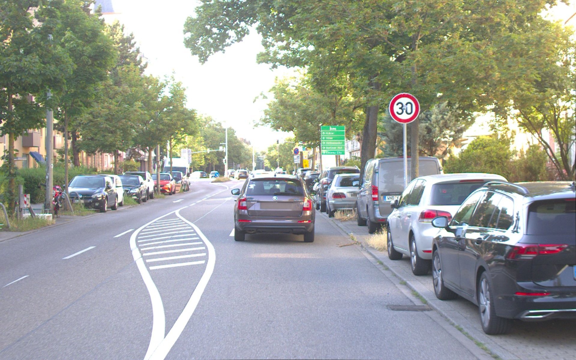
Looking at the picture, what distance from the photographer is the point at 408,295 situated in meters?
13.4

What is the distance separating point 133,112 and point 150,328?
133 feet

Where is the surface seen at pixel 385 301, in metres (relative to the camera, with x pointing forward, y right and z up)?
(12.63, 1.23, -1.53)

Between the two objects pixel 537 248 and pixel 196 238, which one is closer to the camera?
pixel 537 248

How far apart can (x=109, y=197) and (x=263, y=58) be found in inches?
358

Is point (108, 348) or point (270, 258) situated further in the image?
point (270, 258)

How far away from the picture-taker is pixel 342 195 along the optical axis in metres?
32.4

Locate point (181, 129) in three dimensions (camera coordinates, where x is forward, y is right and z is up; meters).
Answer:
(61.82, -6.28, 2.79)

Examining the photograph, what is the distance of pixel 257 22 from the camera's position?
29.1 metres

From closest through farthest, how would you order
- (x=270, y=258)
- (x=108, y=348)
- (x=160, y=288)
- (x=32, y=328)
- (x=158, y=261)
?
(x=108, y=348) → (x=32, y=328) → (x=160, y=288) → (x=158, y=261) → (x=270, y=258)

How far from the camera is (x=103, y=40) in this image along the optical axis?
37504 mm

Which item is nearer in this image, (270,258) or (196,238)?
(270,258)

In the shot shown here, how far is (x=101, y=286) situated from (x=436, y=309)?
4.31 m

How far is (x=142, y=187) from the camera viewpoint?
5194 centimetres

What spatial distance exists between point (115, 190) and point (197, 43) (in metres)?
11.7

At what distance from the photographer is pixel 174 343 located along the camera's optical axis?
929cm

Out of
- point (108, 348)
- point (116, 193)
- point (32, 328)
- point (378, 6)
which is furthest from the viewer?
point (116, 193)

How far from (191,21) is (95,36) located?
7.63 metres

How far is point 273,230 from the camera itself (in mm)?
20934

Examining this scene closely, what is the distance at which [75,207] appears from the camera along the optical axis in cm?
3774

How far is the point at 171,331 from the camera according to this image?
32.0 feet

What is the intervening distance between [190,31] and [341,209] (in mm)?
7346

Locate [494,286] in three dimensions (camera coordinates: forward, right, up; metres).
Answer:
(10.03, 2.04, -1.07)
